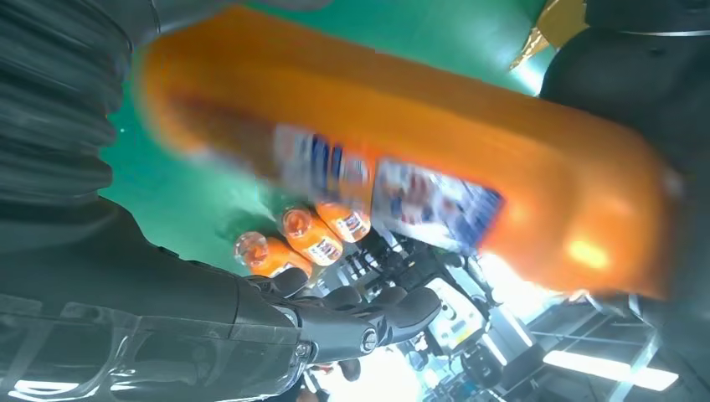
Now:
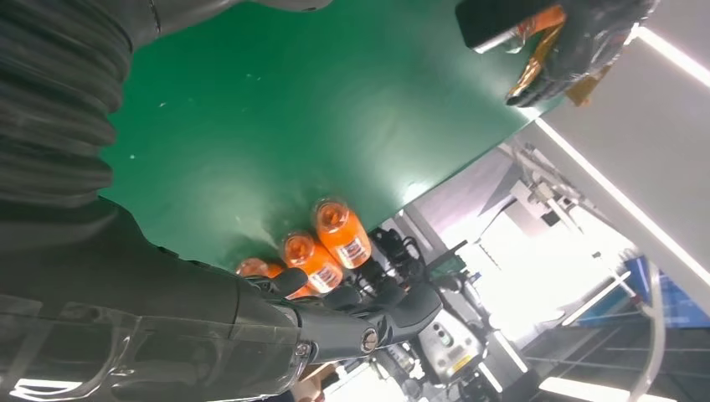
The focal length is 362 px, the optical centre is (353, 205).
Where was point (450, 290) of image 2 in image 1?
[454, 266]
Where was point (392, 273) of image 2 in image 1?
[397, 249]
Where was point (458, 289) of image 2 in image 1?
[461, 265]
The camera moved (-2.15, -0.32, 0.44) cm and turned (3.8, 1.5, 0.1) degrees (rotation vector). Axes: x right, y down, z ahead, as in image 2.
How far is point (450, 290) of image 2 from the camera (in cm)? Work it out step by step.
Match in image 1: (454, 266)
Lens distortion: small
Without the rotation = (454, 266) rotated by (-3.8, -1.5, -0.1) degrees = (445, 290)
Disparity in x = 445 - 450 = -5 px, too small to triangulate
Depth by eye: about 182.3 cm
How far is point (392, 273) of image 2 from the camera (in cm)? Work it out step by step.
Match in image 1: (397, 249)
Lens distortion: small
Without the rotation = (397, 249) rotated by (-3.8, -1.5, -0.1) degrees = (388, 273)
Disparity in x = 388 - 392 = -4 px, too small to triangulate
Depth by eye: about 185.6 cm
